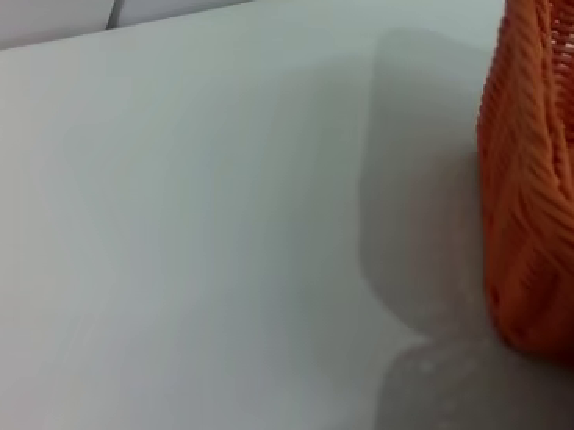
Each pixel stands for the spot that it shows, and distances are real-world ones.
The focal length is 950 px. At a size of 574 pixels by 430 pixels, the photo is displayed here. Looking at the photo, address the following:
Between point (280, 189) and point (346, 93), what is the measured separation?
8.0 centimetres

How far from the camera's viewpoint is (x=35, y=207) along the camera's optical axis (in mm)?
351

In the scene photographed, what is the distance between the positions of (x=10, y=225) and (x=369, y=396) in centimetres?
14.3

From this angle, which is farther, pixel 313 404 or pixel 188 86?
pixel 188 86

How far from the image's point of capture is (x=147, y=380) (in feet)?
1.067

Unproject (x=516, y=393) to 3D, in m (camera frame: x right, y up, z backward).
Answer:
(0.090, -0.070, -0.377)

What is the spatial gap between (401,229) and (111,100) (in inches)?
5.27

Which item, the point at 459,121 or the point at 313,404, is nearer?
the point at 313,404

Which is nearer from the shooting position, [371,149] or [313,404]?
[313,404]

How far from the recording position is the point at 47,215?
35.1 cm

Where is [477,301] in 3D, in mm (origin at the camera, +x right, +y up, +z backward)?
(80, -36, -401)

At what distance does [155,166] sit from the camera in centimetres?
38.3

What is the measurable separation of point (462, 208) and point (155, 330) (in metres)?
0.164

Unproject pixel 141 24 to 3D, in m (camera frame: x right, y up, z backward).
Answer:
(-0.066, 0.086, -0.429)

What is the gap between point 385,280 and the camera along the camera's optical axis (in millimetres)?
389

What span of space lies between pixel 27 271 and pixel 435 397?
0.510ft

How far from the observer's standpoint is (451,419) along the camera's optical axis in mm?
358

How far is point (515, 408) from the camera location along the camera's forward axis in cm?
37.2

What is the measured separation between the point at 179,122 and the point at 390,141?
0.337 feet

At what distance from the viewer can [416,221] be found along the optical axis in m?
0.417

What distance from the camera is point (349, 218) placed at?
404 mm
